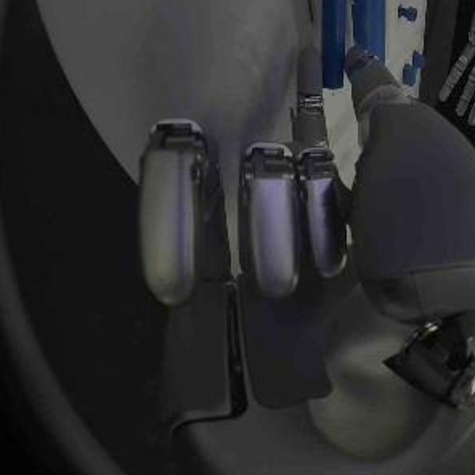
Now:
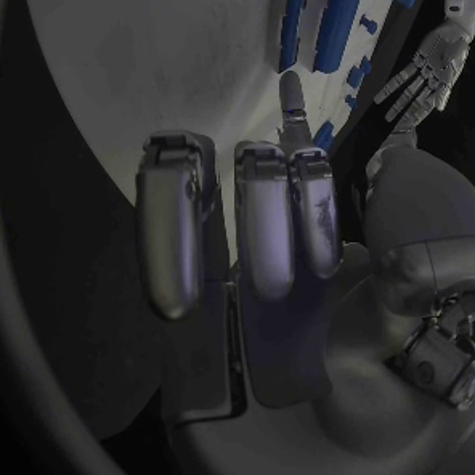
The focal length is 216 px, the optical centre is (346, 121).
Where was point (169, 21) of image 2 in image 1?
[198, 62]
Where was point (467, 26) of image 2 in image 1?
out of view
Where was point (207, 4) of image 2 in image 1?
[232, 36]
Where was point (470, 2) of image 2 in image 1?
out of view
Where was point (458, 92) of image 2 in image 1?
out of view
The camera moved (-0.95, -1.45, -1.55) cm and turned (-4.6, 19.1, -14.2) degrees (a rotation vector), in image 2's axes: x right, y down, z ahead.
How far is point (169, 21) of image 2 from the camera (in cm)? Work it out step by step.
In image 1: (198, 62)
Lens distortion: too large to triangulate
Estimated depth ≈ 8.0 cm
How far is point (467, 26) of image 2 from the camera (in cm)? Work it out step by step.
In image 1: out of view, so can't triangulate
Estimated depth ≈ 37.6 cm
